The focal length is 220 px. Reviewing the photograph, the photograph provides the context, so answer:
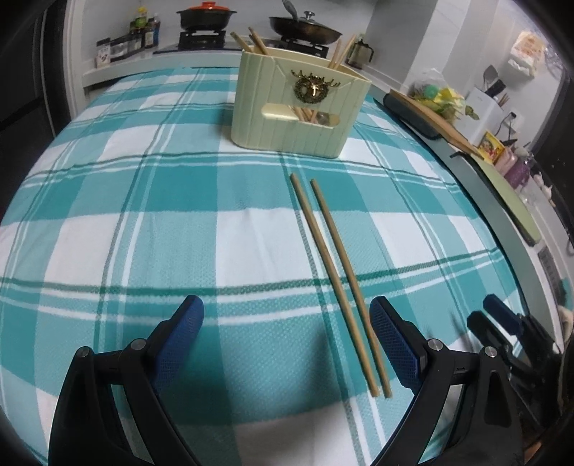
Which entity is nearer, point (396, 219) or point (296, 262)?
point (296, 262)

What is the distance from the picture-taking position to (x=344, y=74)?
0.189 meters

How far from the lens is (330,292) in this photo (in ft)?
0.558

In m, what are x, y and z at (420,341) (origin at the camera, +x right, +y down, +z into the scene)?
(0.054, 0.042, 0.070)

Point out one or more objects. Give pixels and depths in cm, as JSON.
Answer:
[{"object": "teal plaid cloth", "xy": [144, 222], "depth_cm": 16.7}, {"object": "cream utensil holder", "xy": [298, 108], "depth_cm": 23.4}]

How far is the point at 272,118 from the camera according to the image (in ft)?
0.752

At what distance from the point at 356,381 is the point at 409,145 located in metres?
0.495

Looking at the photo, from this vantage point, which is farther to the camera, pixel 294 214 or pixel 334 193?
pixel 334 193

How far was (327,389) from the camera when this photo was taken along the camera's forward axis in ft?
0.403

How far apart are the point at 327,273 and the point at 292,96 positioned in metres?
0.190

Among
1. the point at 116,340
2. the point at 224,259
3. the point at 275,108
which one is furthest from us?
the point at 275,108

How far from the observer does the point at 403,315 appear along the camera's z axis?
0.170 meters

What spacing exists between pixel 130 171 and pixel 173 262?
5.42 inches

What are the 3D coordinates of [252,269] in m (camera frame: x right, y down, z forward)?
(-0.025, 0.025, 0.167)

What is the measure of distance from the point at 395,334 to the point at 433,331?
0.448 ft

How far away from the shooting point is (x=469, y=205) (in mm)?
346

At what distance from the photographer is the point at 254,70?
0.181m

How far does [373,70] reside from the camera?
32.94 inches
